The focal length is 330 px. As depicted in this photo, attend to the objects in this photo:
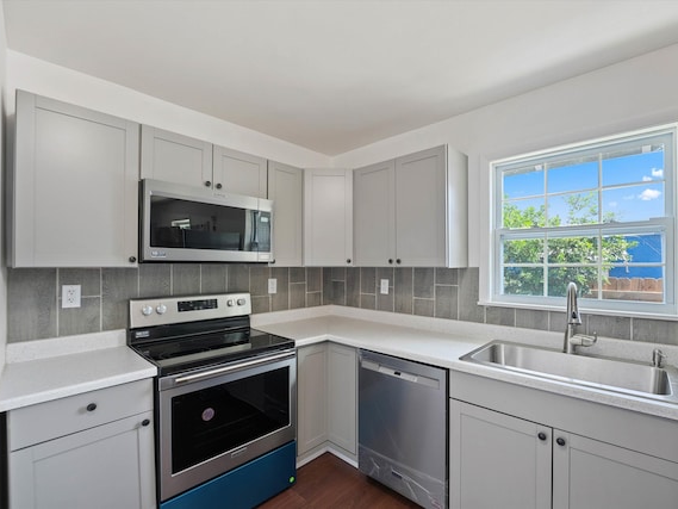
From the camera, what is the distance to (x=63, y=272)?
183 centimetres

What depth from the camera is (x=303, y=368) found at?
88.0 inches

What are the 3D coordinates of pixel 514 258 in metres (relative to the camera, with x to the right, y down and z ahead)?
(1.17, 0.02, 2.14)

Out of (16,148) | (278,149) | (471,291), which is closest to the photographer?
(16,148)

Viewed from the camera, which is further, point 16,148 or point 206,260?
point 206,260

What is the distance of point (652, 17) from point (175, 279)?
2808mm

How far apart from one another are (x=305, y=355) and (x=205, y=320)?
2.35 ft

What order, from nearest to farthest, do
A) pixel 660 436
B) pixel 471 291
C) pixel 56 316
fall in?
pixel 660 436, pixel 56 316, pixel 471 291

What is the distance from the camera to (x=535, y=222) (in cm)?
206

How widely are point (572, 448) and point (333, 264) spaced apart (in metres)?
1.83

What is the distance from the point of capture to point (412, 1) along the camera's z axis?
1.31 m

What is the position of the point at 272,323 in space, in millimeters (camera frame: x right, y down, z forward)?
(-540, 565, 2724)

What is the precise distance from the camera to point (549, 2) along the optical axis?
1286mm

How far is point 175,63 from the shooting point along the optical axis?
5.84 feet

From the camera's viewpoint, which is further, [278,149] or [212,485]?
[278,149]

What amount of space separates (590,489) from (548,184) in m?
1.59

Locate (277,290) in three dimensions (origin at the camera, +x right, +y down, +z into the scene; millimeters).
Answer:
(-517, 301, 2807)

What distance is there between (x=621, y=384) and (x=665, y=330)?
0.33 metres

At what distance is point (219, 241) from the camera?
2056mm

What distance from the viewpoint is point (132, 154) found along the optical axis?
180 centimetres

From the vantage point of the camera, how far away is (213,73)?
1.86 m

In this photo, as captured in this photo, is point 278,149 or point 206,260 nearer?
point 206,260

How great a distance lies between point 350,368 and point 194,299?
1.13 m
